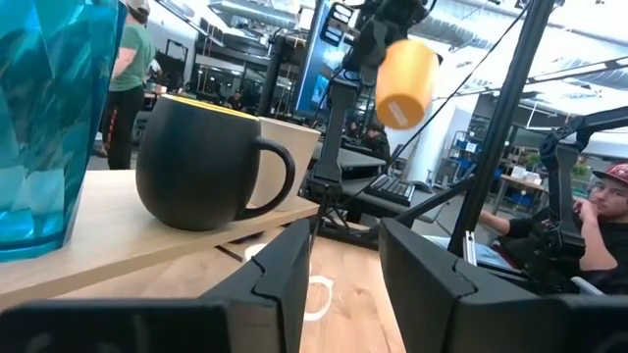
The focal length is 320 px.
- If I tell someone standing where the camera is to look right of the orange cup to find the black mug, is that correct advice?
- No.
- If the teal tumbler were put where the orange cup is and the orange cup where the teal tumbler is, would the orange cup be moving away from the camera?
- No.
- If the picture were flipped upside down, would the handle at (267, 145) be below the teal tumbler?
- No.
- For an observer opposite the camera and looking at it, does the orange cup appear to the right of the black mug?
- No.
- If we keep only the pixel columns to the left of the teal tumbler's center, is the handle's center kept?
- No.
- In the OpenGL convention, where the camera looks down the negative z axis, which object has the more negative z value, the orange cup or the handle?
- The orange cup.
